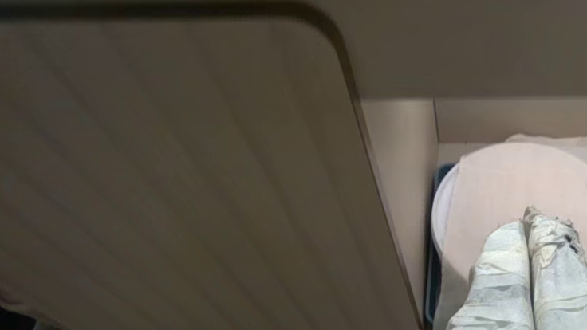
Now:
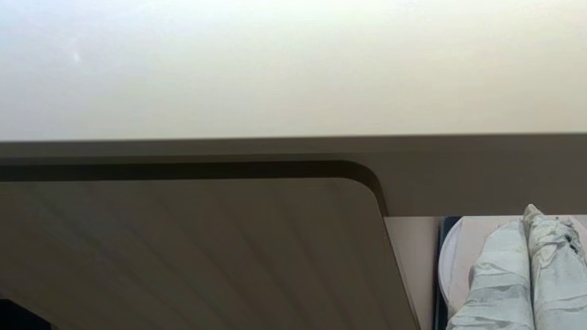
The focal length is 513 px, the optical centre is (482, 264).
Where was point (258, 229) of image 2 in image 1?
[187, 113]
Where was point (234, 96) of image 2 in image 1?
out of view
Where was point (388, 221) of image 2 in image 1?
[360, 108]
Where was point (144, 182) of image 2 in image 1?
[15, 25]
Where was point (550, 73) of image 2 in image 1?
out of view
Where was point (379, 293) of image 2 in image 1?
[352, 218]
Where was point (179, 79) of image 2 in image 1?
out of view
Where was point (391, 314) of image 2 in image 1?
[370, 250]
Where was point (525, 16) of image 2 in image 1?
out of view
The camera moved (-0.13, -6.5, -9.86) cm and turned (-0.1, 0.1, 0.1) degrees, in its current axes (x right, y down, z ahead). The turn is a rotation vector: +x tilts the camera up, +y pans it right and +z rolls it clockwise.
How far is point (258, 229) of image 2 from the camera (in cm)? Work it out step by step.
Match in image 1: (187, 113)
Lens distortion: small
Without the rotation = (187, 113) rotated by (0.1, -0.1, -0.1) degrees = (185, 112)
Parallax in y = 112 − 229 = -117 px
Pixels from centre = 112 − 264 = -152 px
Depth = (focal length × move down − pixels from centre × move ahead) / parallax = (513 × (-6.5) − (-152) × (-9.86)) / (-117) = (-3334.5 − 1498.72) / (-117) = -4833.22 / (-117) = 41.3 cm
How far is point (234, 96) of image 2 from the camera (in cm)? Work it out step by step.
Match in image 1: out of view, so can't triangulate
Depth by eye ≈ 33.8 cm
